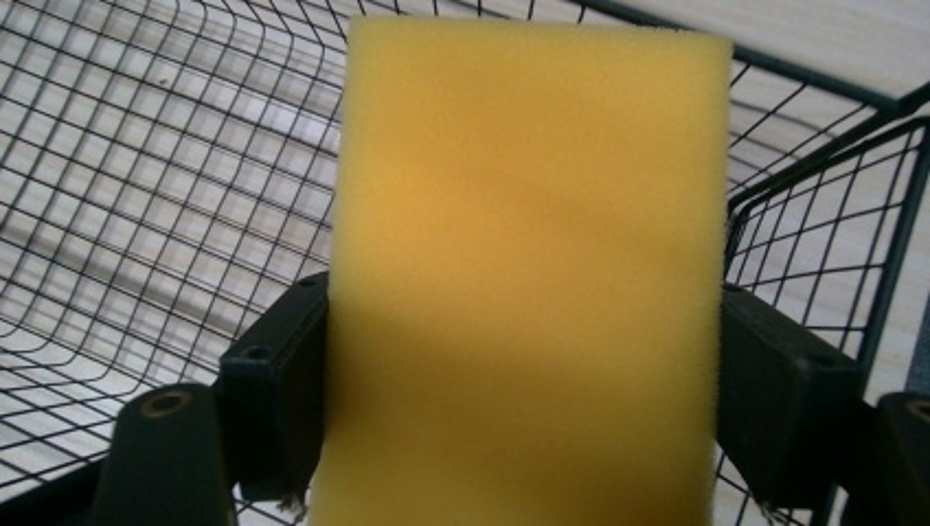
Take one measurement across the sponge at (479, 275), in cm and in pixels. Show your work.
Real span: about 6.5 cm
Endpoints: (332, 269), (717, 287)
Span in the image = sqrt((717 - 332)^2 + (287 - 269)^2) = 385 px
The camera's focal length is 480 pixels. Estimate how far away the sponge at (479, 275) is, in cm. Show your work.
Distance = focal length * real span / span in the image = 480 * 6.5 / 385 = 8.1 cm
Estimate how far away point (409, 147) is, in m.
0.079
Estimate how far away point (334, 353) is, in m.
0.080
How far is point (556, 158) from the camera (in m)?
0.079
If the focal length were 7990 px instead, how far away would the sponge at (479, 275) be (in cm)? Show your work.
Distance = focal length * real span / span in the image = 7990 * 6.5 / 385 = 134.9 cm
